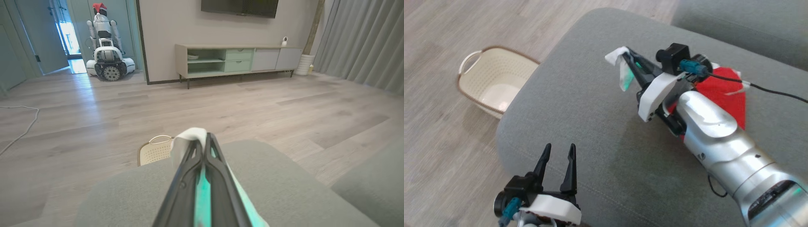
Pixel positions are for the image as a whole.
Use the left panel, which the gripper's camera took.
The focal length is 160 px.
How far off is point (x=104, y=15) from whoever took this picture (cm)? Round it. around 208 cm
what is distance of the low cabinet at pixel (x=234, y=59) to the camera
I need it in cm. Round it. around 208 cm
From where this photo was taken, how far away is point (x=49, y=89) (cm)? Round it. around 192 cm
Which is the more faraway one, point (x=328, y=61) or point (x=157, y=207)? point (x=328, y=61)
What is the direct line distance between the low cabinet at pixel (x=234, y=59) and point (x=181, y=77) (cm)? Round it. around 77 cm
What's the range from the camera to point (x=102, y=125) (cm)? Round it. around 120 cm
